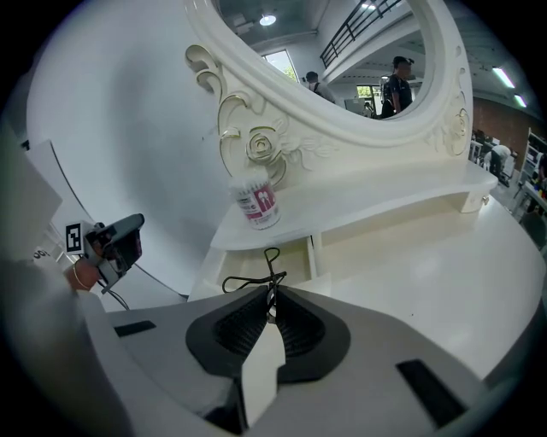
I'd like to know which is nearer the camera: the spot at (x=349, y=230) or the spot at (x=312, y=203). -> the spot at (x=312, y=203)
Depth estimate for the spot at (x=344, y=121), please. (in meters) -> roughly 0.164 meters
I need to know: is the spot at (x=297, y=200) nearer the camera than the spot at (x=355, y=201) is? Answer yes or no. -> no
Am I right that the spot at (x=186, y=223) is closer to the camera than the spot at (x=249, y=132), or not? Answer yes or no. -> no
